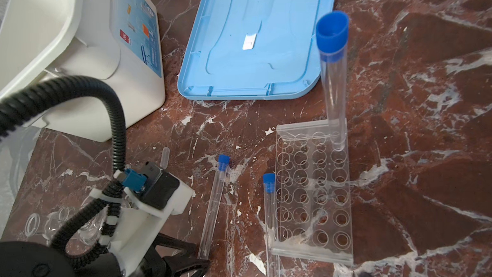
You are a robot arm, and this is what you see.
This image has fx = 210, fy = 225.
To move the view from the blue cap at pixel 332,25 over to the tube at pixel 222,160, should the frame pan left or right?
Left.

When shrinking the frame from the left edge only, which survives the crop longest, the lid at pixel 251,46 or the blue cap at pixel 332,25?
The blue cap.

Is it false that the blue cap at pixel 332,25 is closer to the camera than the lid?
No.

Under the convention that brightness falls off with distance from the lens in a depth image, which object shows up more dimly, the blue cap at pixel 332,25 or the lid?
The lid.

